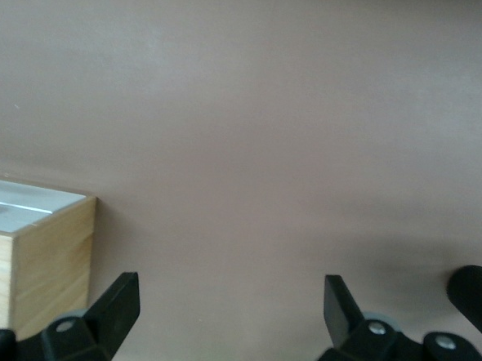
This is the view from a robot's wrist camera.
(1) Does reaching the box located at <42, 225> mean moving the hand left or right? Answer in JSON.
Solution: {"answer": "left"}
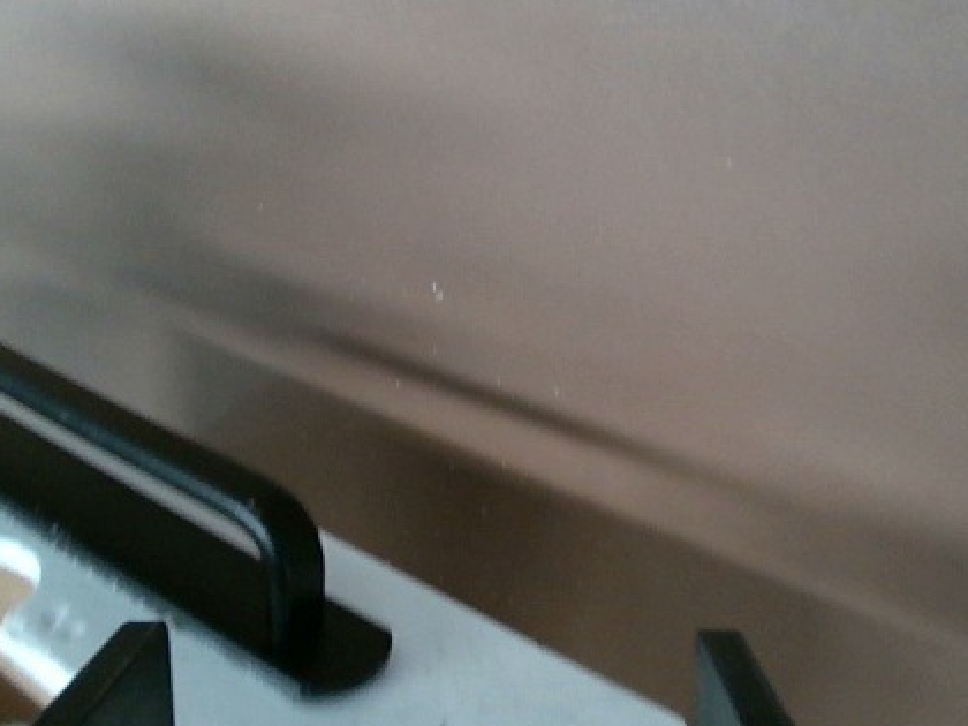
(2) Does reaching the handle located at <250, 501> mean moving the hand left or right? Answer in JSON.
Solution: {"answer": "left"}
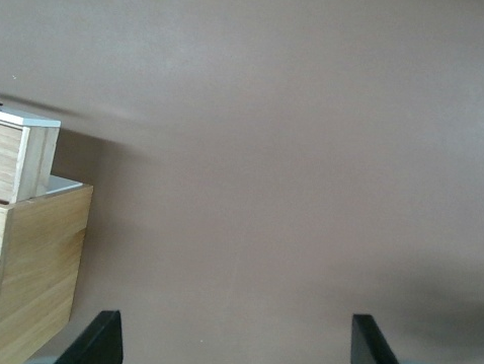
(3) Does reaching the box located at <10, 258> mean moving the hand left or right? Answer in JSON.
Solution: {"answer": "left"}
